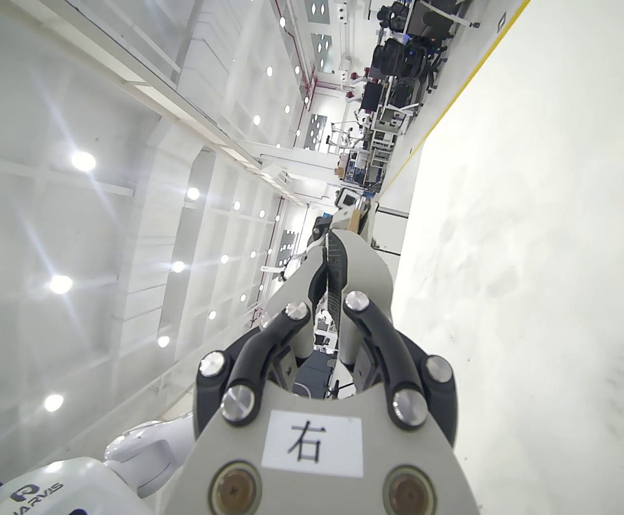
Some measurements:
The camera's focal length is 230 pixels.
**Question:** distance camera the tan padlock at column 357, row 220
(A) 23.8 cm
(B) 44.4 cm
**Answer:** A

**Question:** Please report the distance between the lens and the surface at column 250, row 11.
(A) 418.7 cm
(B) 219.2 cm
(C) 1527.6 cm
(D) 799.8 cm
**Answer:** A

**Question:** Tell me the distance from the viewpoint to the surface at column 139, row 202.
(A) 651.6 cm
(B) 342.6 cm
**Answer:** B

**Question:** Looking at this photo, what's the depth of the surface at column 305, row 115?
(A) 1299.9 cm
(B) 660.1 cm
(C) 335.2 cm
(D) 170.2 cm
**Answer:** B

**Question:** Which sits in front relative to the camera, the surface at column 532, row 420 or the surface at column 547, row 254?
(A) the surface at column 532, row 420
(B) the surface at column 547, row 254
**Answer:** A

